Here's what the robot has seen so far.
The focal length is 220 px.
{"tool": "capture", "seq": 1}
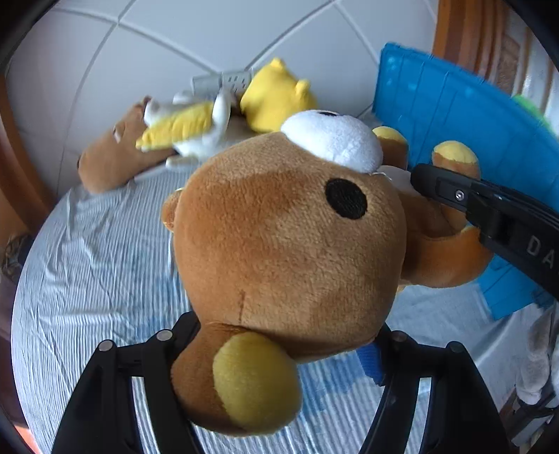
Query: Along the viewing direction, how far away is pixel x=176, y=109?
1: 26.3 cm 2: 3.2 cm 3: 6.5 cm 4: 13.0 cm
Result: 1
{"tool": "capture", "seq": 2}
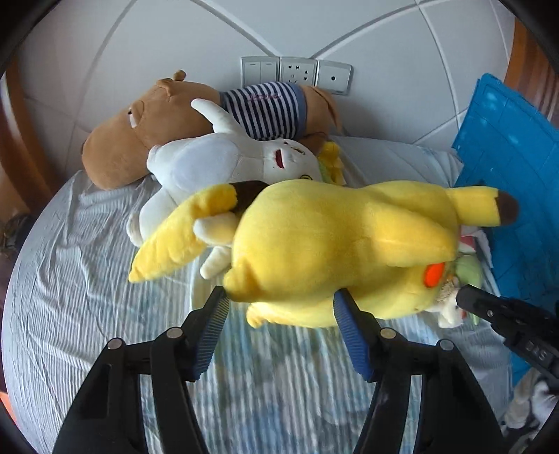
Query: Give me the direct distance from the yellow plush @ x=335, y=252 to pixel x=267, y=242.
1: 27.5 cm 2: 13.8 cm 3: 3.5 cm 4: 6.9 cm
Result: 3
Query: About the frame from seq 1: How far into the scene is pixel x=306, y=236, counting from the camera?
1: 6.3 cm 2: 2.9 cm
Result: 1
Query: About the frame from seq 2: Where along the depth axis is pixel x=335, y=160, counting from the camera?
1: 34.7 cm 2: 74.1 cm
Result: 1
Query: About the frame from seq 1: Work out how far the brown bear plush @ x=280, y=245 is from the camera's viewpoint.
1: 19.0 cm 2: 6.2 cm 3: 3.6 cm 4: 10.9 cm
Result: 2
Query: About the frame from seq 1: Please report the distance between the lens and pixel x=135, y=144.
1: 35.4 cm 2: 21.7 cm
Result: 1
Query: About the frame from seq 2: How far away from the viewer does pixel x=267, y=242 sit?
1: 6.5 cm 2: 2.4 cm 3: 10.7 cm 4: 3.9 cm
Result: 3
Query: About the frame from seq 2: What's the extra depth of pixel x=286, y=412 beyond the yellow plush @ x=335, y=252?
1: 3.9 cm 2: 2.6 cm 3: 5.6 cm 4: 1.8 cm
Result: 3
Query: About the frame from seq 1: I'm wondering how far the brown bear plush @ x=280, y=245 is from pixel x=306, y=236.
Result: 0.8 cm
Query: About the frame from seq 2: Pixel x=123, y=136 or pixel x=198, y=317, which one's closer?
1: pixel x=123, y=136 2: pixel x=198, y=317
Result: 2
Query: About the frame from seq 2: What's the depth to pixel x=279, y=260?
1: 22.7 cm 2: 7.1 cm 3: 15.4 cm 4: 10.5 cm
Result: 4
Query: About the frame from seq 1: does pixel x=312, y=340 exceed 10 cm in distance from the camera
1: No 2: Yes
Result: 1
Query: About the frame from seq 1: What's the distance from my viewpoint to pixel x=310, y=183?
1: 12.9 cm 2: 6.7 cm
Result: 2
